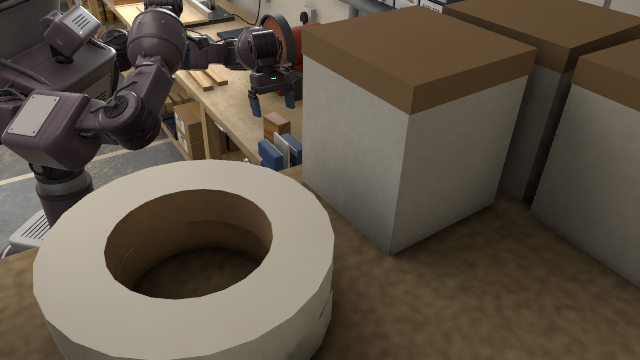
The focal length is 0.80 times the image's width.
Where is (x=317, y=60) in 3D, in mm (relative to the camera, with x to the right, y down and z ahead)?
(-1, -70, 302)

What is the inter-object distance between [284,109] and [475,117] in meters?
1.743

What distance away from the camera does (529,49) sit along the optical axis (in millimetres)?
287

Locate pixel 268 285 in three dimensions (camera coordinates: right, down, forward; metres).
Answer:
(-0.023, 0.046, 0.226)

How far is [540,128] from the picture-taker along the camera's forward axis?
322mm

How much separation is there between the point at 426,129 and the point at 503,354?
11.8cm

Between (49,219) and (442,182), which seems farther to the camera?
(49,219)

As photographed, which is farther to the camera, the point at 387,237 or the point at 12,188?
the point at 12,188

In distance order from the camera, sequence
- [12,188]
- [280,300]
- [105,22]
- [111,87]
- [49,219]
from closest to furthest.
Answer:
[280,300] → [111,87] → [49,219] → [12,188] → [105,22]

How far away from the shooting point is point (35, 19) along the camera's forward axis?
1.345 metres

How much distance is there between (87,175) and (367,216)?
155.7 centimetres

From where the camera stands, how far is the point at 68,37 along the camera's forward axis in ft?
4.125

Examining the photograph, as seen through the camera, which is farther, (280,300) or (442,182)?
(442,182)

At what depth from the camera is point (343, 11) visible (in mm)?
2186

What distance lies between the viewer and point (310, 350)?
0.798ft

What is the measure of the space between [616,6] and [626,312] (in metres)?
1.198

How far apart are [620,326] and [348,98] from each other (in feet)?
0.615

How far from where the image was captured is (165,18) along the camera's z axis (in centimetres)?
112.8

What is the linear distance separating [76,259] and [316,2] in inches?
89.62

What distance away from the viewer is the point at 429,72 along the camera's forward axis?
256 mm

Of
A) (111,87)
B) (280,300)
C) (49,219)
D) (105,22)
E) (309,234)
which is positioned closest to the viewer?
(280,300)

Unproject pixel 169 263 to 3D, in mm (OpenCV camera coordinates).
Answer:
(-87, 48, 297)

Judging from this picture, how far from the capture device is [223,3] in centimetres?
311.4
